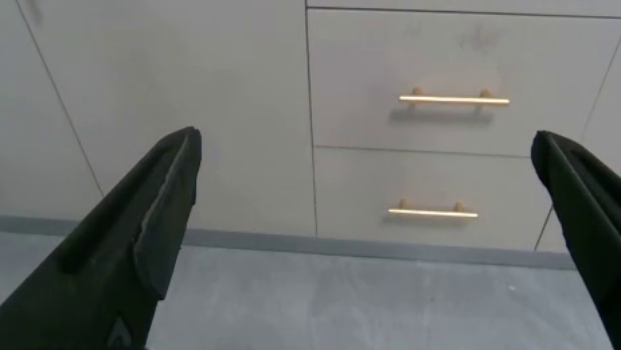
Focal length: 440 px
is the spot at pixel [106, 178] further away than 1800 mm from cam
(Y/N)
N

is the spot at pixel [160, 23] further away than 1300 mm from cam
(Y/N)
N

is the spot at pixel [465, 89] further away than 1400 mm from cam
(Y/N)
N

